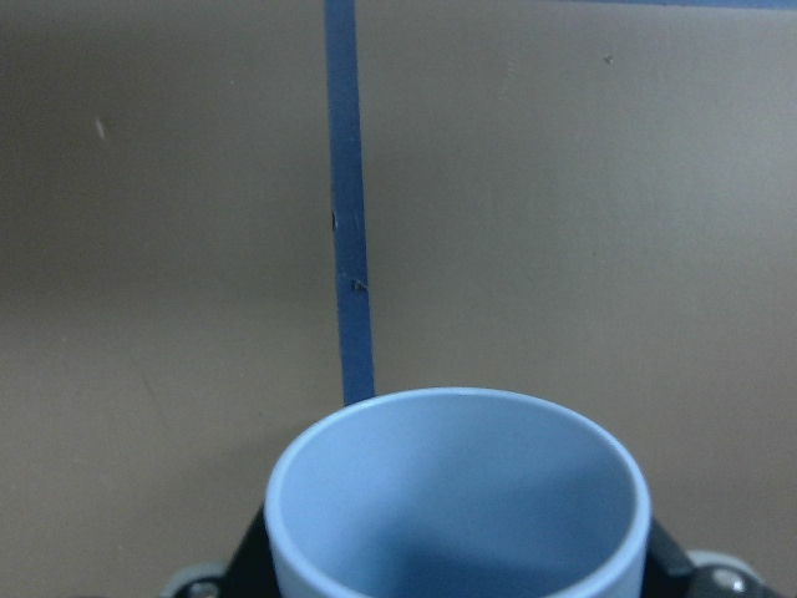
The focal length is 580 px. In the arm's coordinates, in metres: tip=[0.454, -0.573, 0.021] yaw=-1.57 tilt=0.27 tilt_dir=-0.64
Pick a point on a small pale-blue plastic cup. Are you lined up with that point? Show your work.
Small pale-blue plastic cup: pixel (432, 492)
Going straight down, the gripper lands at: (443, 507)
Error right in the picture ≈ -0.006 m
Error up in the picture ≈ 0.008 m
Picture right, in the arm's axes = (cos(yaw), sin(yaw)) = (cos(-1.57), sin(-1.57)) = (0.001, -1.000)
Picture up, in the arm's axes = (-sin(yaw), cos(yaw)) = (1.000, 0.001)
Move = error right × picture right + error up × picture up = -0.006 × (0.001, -1.000) + 0.008 × (1.000, 0.001) = (0.008, 0.006) m
New position = tip + move = (0.454, -0.573) + (0.008, 0.006) = (0.462, -0.567) m
Length of the move = √(0.008² + 0.006²) = 0.010 m
Lined up (within 0.02 m)? 0.010 < 0.02, so yes
